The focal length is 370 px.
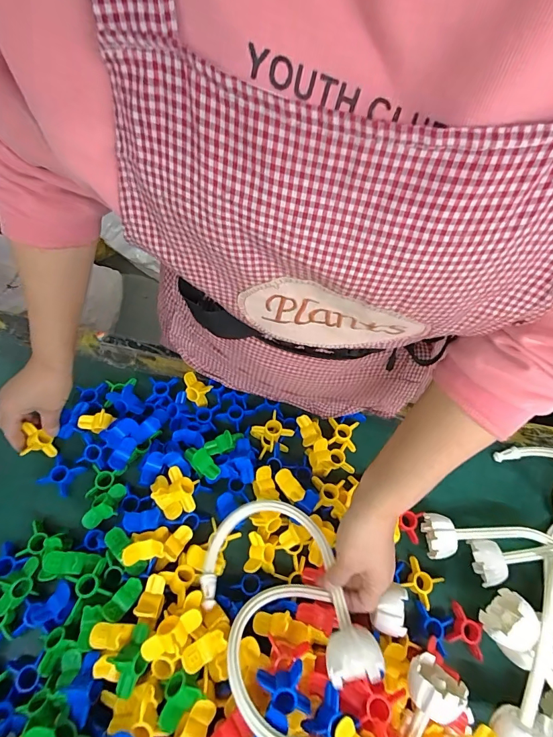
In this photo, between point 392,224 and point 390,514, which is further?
point 390,514

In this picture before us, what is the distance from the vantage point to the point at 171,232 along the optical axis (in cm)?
21.7

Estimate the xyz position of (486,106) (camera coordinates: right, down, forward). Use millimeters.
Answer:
(76, -95, 135)

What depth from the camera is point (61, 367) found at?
0.43m

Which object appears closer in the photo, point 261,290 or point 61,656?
point 261,290

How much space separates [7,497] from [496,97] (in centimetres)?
58.8

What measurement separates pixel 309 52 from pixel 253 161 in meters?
0.04

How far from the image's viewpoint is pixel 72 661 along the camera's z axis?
36.5 cm

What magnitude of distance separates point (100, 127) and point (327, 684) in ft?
1.50

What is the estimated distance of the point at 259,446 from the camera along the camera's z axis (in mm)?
508

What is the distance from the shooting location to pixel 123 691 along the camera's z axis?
33.0 centimetres

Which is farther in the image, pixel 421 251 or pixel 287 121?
pixel 421 251

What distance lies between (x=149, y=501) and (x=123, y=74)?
418mm

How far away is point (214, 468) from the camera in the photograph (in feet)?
1.51

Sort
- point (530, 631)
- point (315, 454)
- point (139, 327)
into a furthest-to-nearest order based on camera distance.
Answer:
point (139, 327) → point (315, 454) → point (530, 631)

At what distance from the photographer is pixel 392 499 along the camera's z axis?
1.039ft

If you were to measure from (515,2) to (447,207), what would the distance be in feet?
0.21

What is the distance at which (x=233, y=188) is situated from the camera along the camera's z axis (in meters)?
0.18

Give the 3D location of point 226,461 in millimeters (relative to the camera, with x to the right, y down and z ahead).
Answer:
(-62, 116, 467)

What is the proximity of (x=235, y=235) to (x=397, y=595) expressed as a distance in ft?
1.27

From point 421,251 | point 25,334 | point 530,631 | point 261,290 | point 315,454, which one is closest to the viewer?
point 421,251

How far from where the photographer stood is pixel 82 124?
0.19m

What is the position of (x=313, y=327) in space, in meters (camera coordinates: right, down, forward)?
(0.028, -0.031, 0.284)
